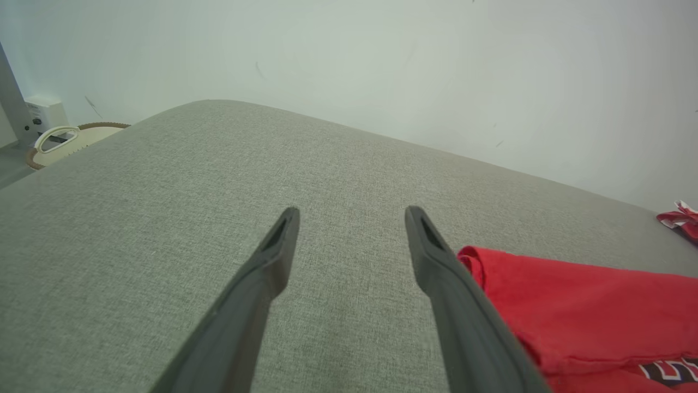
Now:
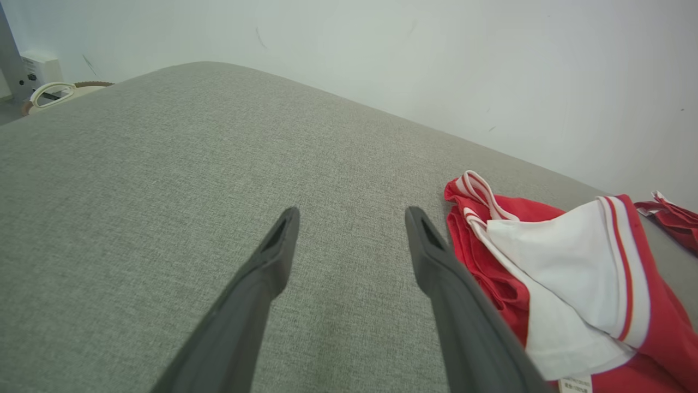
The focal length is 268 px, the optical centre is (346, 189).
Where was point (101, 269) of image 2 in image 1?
[99, 363]
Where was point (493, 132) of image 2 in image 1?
[501, 149]
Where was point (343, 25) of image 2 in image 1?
[342, 55]
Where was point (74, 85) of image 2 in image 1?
[78, 128]
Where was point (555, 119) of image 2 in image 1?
[564, 132]
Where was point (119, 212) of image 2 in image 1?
[116, 291]
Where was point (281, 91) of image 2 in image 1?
[283, 129]
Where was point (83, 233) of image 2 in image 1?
[80, 320]
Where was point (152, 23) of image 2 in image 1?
[152, 63]
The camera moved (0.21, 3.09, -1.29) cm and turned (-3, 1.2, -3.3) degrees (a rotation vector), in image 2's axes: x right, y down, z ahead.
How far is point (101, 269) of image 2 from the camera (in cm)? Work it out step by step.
Match in image 1: (99, 363)
Lens distortion: too large to triangulate
Depth by eye ≈ 14.4 cm
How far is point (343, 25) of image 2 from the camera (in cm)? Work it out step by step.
Match in image 1: (342, 55)
Lens distortion: small
Without the rotation = (342, 55) rotated by (3, -1.2, 3.3) degrees = (345, 37)
Shift in y = 37 − 25 = 12 px
Pixels from centre = 37 − 189 = -152 px
Depth = (focal length × move down − pixels from centre × move ahead) ÷ shift = (268 × 3.09 − (-152) × (-1.29)) ÷ 12 = (828.12 − 196.08) ÷ 12 = 632.04 ÷ 12 = 52.7 cm
